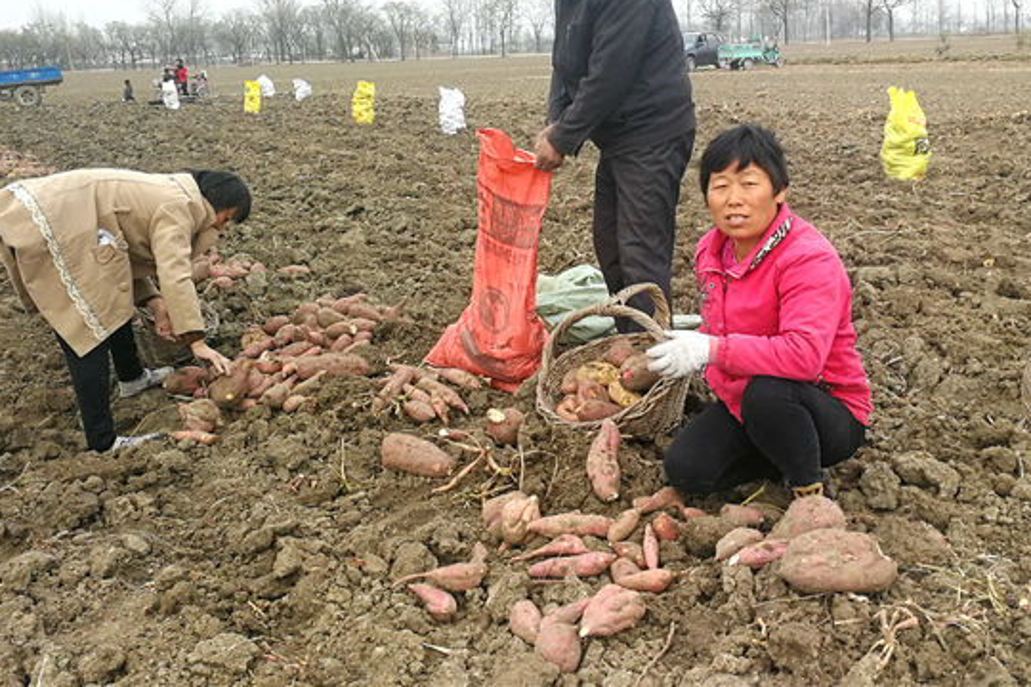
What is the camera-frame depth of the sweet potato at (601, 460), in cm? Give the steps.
Opposite edges: (607, 419), (607, 502)
Actual size across the line of sight: about 25.5 cm
Size in pixels = 502 - 419 = 83 px
Focal length: about 810 px
Depth = focal length * actual size / size in pixels = 810 * 25.5 / 83 = 248.9 cm
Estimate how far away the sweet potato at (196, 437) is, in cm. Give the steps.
Opposite edges: (168, 433), (216, 439)
Actual size across the line of sight: about 17.9 cm
Size in pixels = sqrt((216 - 168)^2 + (439 - 433)^2) = 48 px
Depth = focal length * actual size / size in pixels = 810 * 17.9 / 48 = 302.1 cm
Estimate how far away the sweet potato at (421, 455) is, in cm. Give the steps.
Opposite edges: (379, 447), (455, 465)
Actual size across the line of sight: about 26.0 cm
Size in pixels = sqrt((455 - 379)^2 + (465 - 447)^2) = 78 px
Depth = focal length * actual size / size in pixels = 810 * 26.0 / 78 = 270.0 cm
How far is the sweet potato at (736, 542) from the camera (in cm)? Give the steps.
Opposite edges: (714, 559), (761, 532)
Actual size across the line of sight: about 13.9 cm
Size in pixels = sqrt((761 - 714)^2 + (559 - 532)^2) = 54 px
Depth = focal length * actual size / size in pixels = 810 * 13.9 / 54 = 208.5 cm
